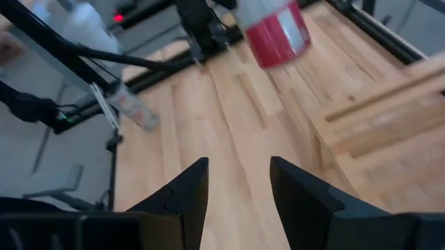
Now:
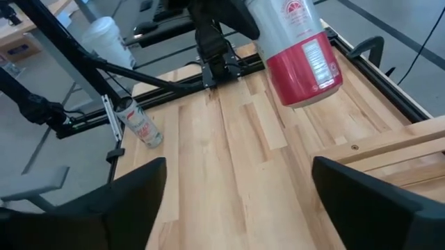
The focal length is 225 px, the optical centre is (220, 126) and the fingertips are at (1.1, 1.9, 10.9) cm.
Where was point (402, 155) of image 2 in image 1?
[399, 100]
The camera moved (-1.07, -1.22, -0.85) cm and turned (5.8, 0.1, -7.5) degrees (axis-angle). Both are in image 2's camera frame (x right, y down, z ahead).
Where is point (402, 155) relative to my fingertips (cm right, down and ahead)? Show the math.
Match in image 1: (399, 100)
Lens distortion: small
Corrected for the turn = (399, 100) rotated by (-5.8, -0.1, 7.5) degrees = (399, 146)
Parallax in y = 146 − 155 = -9 px, too small to triangulate
Depth ≈ 26.3 cm
Right of the camera ≈ 21.6 cm
Down from the camera ≈ 3.5 cm
Offset = (right, down, depth) − fingertips = (21.6, 3.5, 26.3) − (1.1, 1.9, 10.9) = (20.5, 1.6, 15.4) cm
Is that point where the fingertips would close? no
